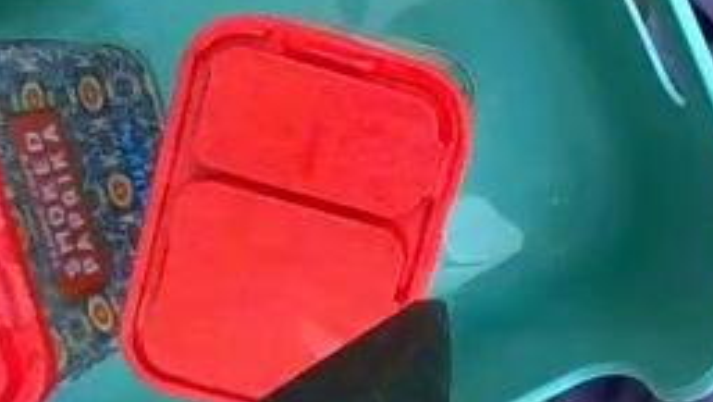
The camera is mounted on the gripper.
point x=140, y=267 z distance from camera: 0.159 m
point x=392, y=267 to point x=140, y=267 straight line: 0.041 m
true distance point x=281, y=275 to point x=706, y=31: 0.096 m
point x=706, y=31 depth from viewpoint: 0.172 m
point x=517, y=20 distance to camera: 0.220 m
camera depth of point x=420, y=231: 0.152 m
